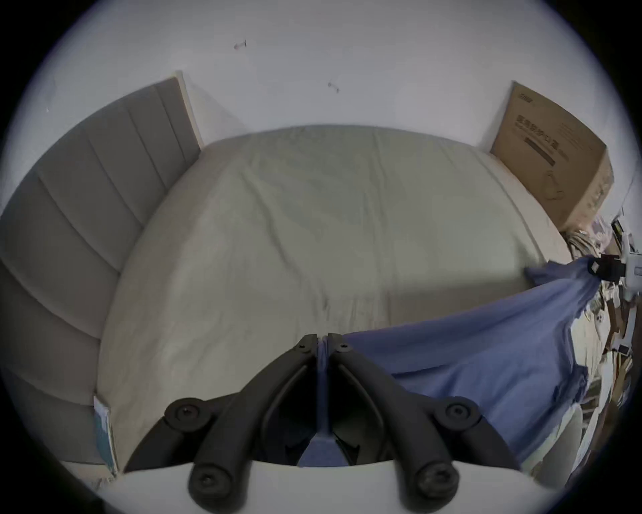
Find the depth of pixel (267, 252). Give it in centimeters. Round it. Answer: About 30 centimeters.
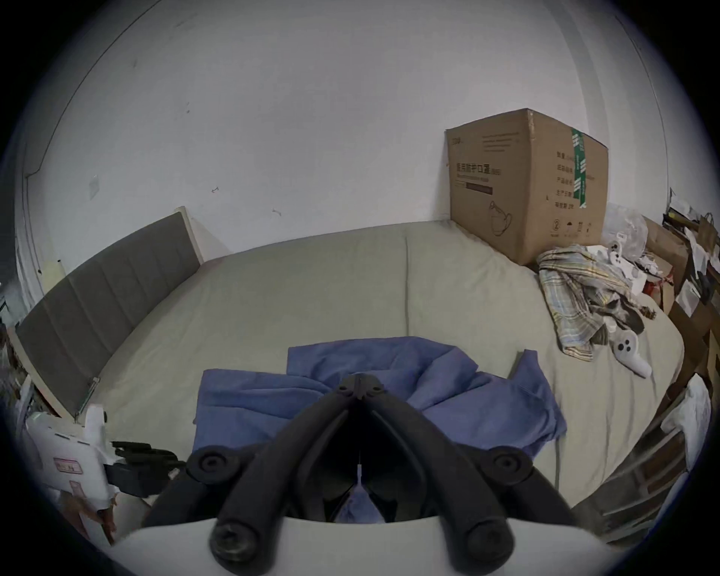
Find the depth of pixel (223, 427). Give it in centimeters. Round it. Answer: About 23 centimeters.
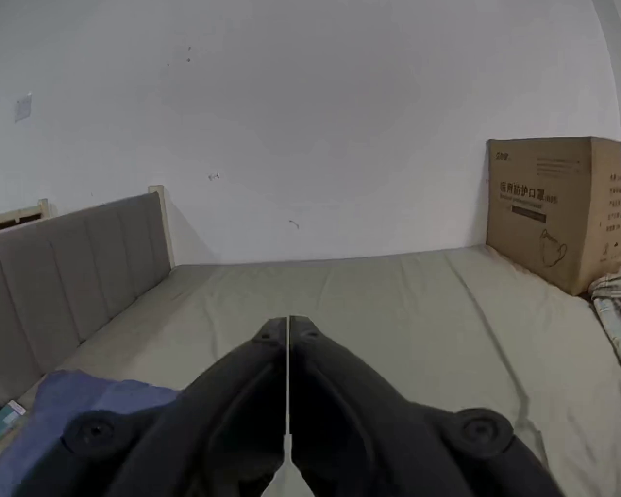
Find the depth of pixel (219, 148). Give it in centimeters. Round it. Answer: About 106 centimeters.
